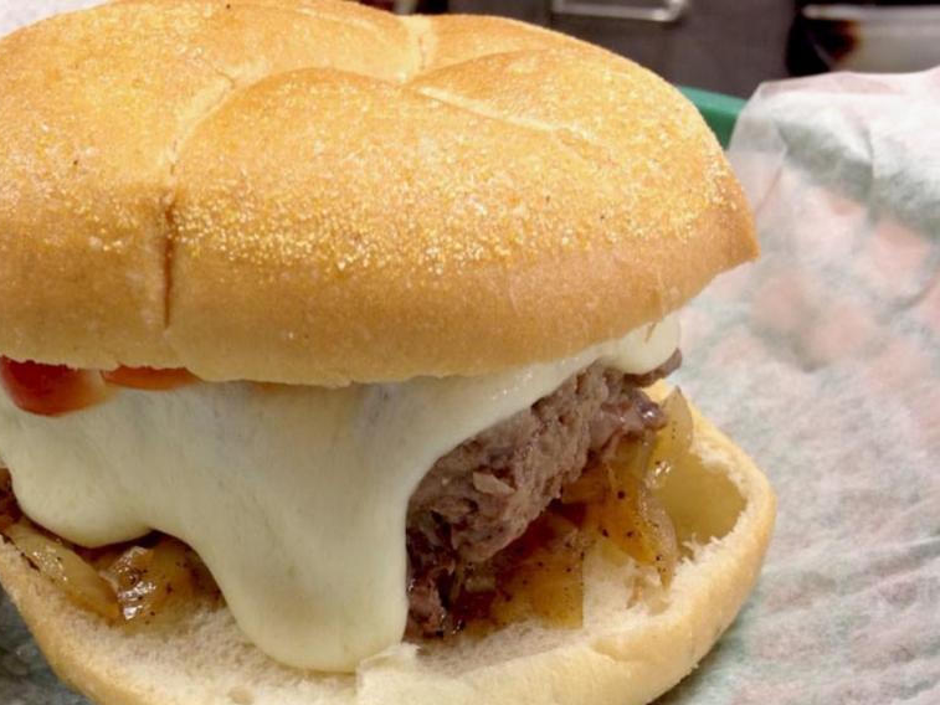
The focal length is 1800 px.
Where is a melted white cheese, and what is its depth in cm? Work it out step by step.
Position in the image: (268, 482)
Edge pixels: (15, 487), (671, 353)
Apparent size = √((671 − 15)² + (487 − 353)²) = 670 px
True size ≈ 8.6 cm
Distance from the camera = focal length × true size / apparent size = 1800 × 8.6 / 670 = 23.1 cm
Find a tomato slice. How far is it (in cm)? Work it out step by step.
Position in the image: (50, 386)
Edge pixels: (0, 377), (107, 396)
Apparent size = √((107 − 0)² + (396 − 377)²) = 109 px
True size ≈ 1.4 cm
Distance from the camera = focal length × true size / apparent size = 1800 × 1.4 / 109 = 23.1 cm
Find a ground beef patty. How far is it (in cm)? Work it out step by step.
Position in the image: (513, 483)
Edge pixels: (409, 580), (677, 351)
Apparent size = √((677 − 409)² + (580 − 351)²) = 353 px
True size ≈ 4.6 cm
Distance from the camera = focal length × true size / apparent size = 1800 × 4.6 / 353 = 23.5 cm
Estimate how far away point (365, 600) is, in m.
0.231
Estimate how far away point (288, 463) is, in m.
0.228
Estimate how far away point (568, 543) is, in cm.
24.5
